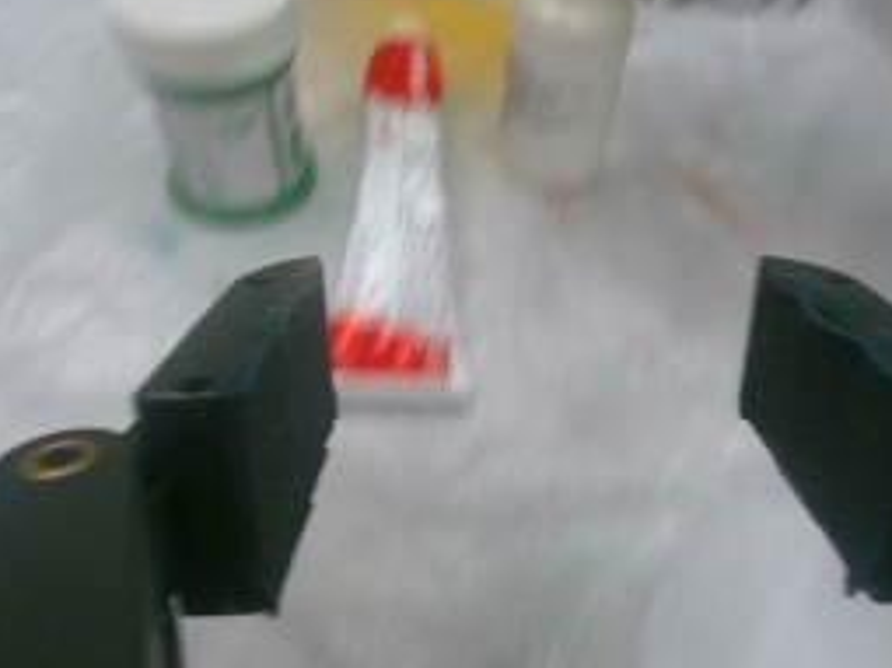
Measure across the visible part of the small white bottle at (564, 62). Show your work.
Physical size ≈ 2.7 cm
Opposite edges: (513, 56), (620, 69)
Apparent size = √((620 - 513)² + (69 - 56)²) = 108 px
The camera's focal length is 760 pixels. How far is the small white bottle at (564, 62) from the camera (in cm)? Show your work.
Depth = focal length × physical size / apparent size = 760 × 2.7 / 108 = 19.0 cm
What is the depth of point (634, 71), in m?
0.252
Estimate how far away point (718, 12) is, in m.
0.281
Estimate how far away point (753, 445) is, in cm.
17.1
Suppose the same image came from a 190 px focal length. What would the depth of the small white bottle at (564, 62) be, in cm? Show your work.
Depth = focal length × physical size / apparent size = 190 × 2.7 / 108 = 4.8 cm
